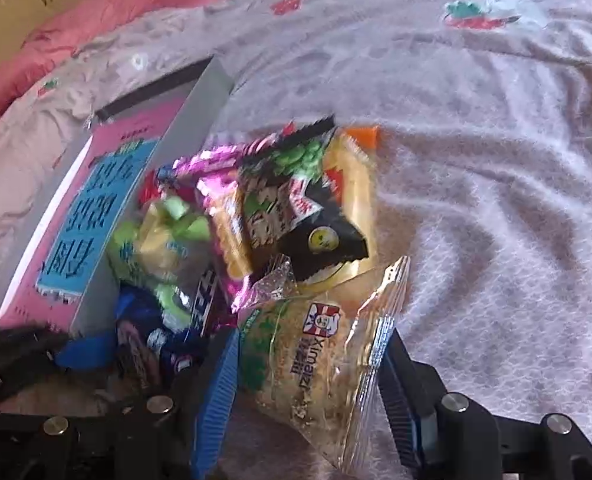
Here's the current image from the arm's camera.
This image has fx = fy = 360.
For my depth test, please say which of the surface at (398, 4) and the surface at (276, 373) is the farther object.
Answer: The surface at (398, 4)
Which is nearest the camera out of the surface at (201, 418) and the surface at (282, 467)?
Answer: The surface at (201, 418)
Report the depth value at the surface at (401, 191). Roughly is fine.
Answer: 17 centimetres
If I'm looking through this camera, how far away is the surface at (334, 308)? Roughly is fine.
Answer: 12 centimetres
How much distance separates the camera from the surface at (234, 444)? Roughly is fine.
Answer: 14 centimetres
